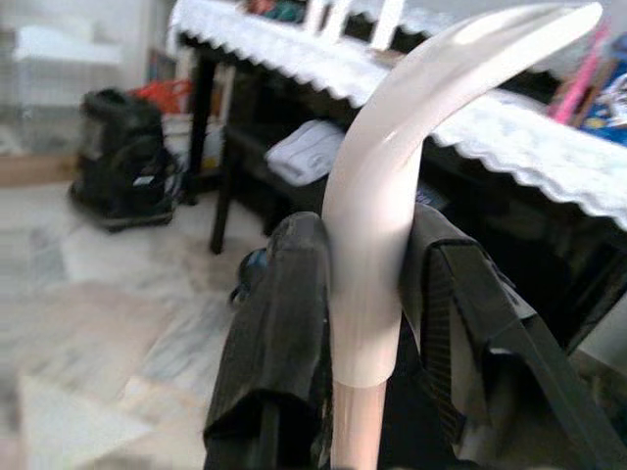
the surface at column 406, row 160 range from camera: 7.6 cm
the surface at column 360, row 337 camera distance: 9.8 cm
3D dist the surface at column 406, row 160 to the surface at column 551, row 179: 81.9 cm
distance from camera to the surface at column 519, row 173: 78.7 cm
